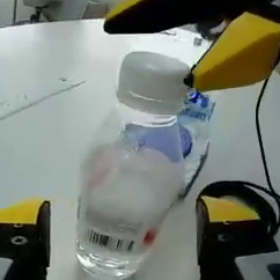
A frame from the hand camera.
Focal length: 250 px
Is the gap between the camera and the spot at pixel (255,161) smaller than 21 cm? nope
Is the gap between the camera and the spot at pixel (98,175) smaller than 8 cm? nope
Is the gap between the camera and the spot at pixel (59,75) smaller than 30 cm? nope
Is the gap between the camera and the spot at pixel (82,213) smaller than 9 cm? nope
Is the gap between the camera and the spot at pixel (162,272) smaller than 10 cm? nope
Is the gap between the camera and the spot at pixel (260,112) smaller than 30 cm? nope
